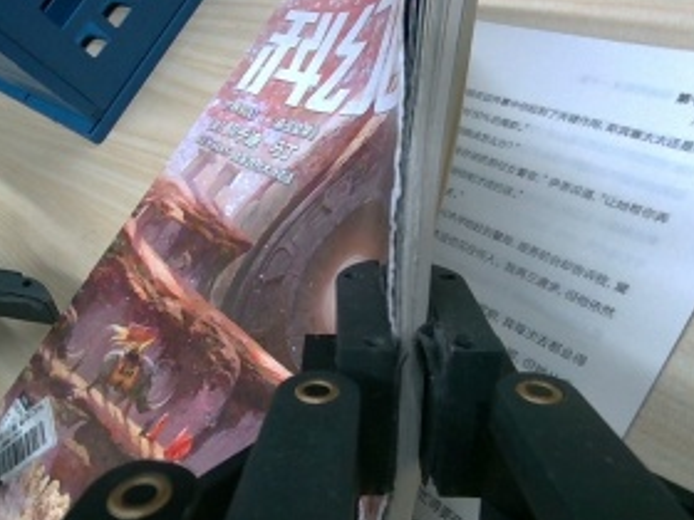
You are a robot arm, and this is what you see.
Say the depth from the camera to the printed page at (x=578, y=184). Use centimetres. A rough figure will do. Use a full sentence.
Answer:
The printed page at (x=578, y=184) sits 15 centimetres from the camera.
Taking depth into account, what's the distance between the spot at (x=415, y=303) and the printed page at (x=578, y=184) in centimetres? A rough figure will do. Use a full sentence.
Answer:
From the spot at (x=415, y=303) to the printed page at (x=578, y=184) it is 8 centimetres.
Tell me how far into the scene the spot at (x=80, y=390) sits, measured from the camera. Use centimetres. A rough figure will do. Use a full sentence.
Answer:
The z-distance from the camera to the spot at (x=80, y=390) is 19 centimetres.
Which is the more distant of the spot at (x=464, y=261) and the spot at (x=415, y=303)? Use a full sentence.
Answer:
Of the pair the spot at (x=464, y=261) and the spot at (x=415, y=303), the one farther out is the spot at (x=464, y=261).
